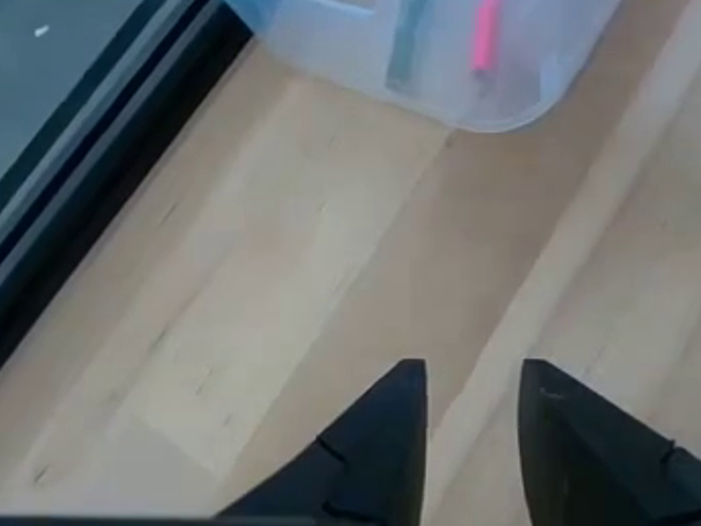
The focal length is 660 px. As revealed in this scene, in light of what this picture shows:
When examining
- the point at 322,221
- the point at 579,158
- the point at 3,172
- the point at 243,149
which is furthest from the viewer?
the point at 3,172

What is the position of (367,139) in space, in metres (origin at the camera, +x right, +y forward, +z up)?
(0.007, 0.232, 0.043)

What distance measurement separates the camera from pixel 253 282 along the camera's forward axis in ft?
0.736

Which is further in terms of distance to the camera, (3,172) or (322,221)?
(3,172)

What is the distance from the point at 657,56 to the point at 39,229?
0.219 meters

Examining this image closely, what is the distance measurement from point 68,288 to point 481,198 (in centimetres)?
15.4

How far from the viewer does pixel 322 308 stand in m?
0.211

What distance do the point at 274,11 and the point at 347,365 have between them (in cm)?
13.3

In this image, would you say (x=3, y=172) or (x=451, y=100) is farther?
(x=3, y=172)

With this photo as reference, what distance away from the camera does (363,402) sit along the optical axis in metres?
0.087

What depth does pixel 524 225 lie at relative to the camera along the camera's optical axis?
0.652ft

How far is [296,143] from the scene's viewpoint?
243 mm

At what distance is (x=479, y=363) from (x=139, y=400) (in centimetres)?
11.2

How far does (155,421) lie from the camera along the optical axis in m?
0.216

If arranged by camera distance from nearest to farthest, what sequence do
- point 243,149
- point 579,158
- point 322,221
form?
point 579,158 → point 322,221 → point 243,149

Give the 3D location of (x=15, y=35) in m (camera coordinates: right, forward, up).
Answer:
(-0.921, 1.932, 0.628)

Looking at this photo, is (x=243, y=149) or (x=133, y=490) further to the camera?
(x=243, y=149)

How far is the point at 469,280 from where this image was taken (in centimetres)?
19.8

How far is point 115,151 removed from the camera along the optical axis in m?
0.250

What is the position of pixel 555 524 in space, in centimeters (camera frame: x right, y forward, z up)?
(2.6, 8.1, -3.3)

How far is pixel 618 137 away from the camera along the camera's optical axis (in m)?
0.200

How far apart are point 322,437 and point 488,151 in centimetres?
15.6
